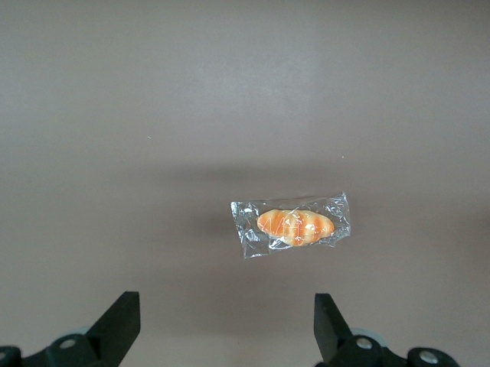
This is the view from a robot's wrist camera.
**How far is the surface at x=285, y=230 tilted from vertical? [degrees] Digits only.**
83

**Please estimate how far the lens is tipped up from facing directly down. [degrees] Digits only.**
12

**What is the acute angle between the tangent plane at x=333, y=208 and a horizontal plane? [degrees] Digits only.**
20

